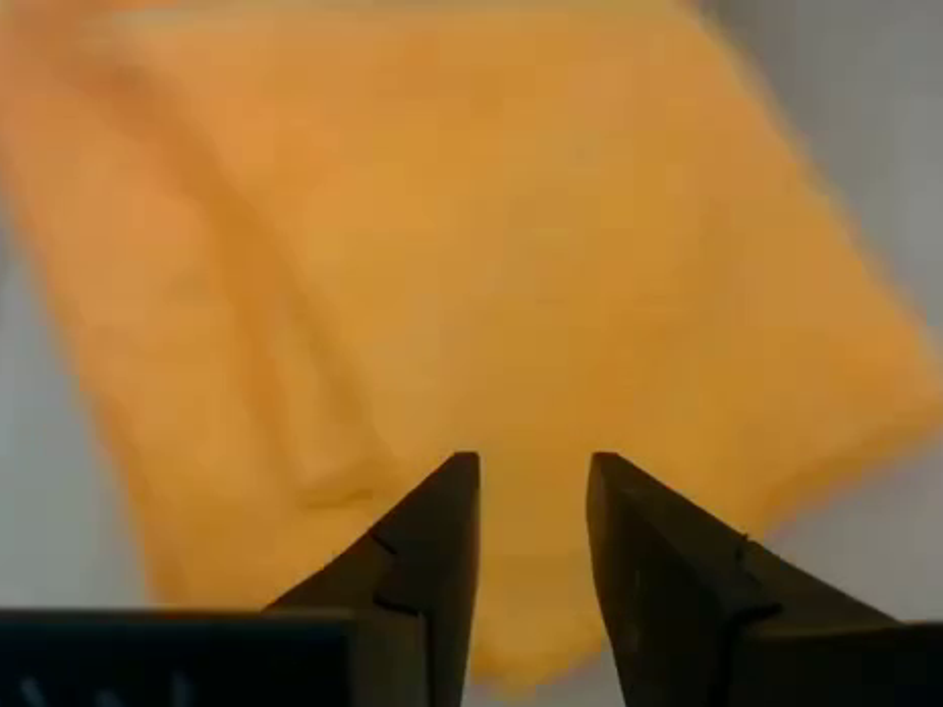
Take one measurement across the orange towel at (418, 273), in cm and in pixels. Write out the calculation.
Actual span ≈ 17.2 cm
Edges: (96, 415), (773, 118)
Span in the image = √((773 - 96)² + (415 - 118)²) = 739 px
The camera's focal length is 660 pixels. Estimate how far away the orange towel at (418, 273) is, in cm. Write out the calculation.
Depth = focal length · actual span / span in the image = 660 · 17.2 / 739 = 15.4 cm
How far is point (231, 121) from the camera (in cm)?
16.4
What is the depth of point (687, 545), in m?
0.07
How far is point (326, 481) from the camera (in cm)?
14.3
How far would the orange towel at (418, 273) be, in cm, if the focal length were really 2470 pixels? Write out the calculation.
Depth = focal length · actual span / span in the image = 2470 · 17.2 / 739 = 57.5 cm
